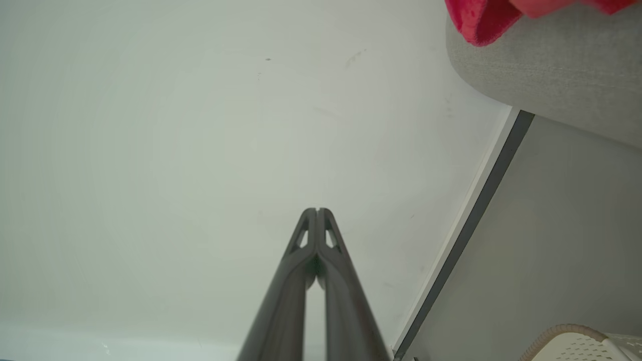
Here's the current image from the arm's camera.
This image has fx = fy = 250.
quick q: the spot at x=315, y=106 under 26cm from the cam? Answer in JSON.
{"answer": false}

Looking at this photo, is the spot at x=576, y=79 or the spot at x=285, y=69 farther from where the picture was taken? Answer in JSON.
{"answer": "spot at x=285, y=69"}

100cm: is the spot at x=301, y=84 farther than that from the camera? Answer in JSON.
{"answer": false}

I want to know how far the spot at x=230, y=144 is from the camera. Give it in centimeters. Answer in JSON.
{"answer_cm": 54.9}

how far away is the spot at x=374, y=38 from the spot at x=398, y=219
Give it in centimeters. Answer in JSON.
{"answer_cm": 43.7}

